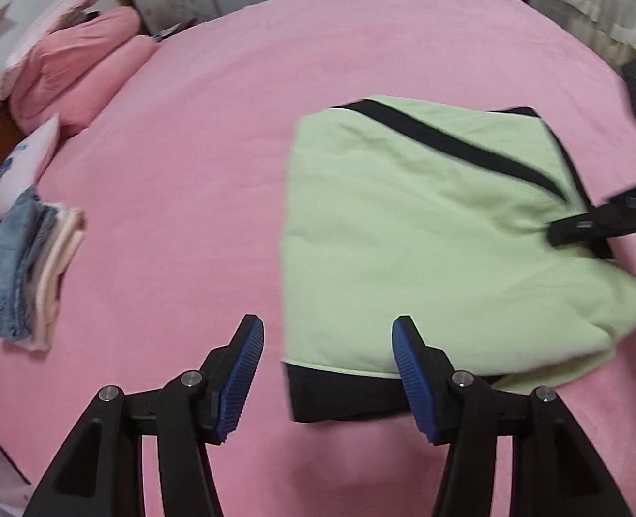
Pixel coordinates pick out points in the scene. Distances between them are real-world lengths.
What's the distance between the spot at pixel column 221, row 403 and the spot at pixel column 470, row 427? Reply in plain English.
Best guess: 6.7 centimetres.
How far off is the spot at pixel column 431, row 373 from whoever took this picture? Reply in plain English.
The depth is 8.7 centimetres.
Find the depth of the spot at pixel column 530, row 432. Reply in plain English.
Looks like 5.7 centimetres.
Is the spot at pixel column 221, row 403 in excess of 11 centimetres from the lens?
no
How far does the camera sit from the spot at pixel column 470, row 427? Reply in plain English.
The camera is 5.9 centimetres from the spot at pixel column 470, row 427.
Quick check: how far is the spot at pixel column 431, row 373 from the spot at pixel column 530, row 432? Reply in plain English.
Roughly 3.9 centimetres.
